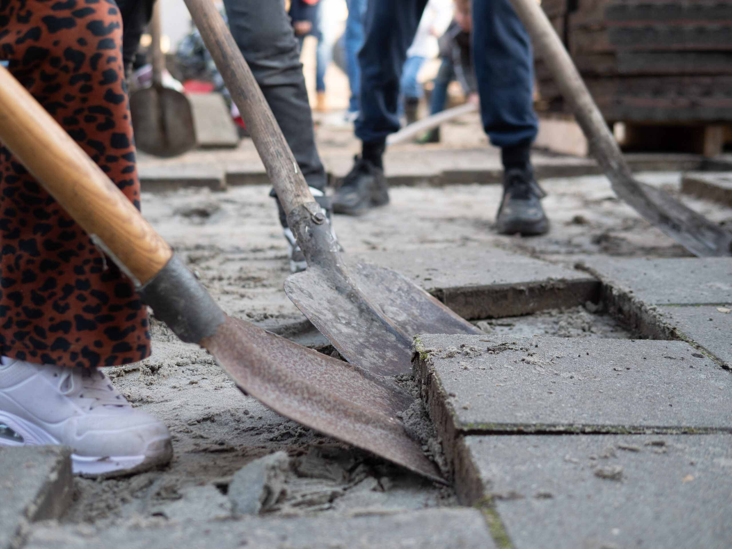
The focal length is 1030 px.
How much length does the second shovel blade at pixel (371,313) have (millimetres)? 249 millimetres.
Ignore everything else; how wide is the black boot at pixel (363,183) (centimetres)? 10.6 centimetres.
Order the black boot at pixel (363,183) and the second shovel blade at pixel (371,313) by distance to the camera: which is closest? The second shovel blade.
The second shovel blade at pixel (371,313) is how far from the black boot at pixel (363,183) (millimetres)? 1110 millimetres.
